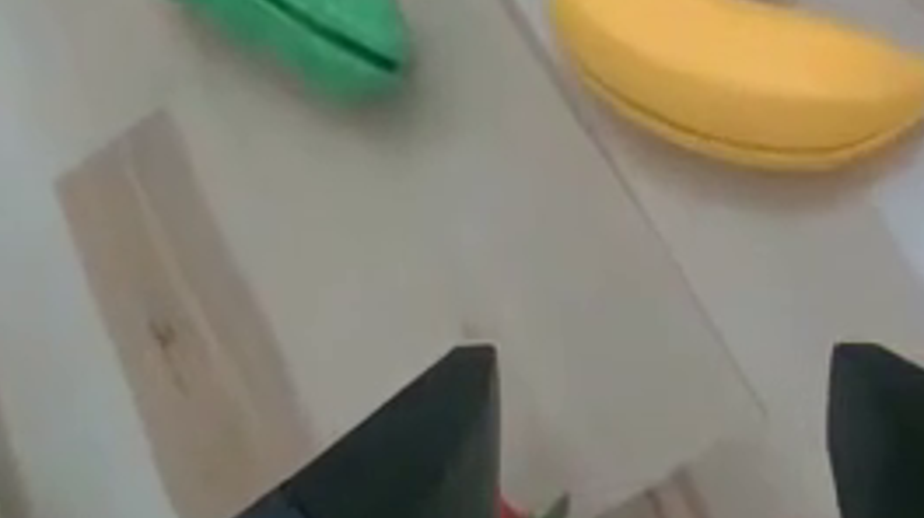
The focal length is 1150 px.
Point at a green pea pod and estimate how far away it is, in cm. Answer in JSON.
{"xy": [302, 8], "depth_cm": 27.7}
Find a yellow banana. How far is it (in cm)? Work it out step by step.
Pixel: (747, 78)
Edge pixels: (689, 145), (755, 2)
Size in pixels = √((755 − 689)² + (145 − 2)²) = 157 px
Real size ≈ 3.4 cm
Depth = focal length × real size ÷ size in pixels = 1150 × 3.4 ÷ 157 = 24.9 cm
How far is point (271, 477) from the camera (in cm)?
27.2
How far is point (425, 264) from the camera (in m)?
0.28
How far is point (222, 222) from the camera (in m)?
0.30
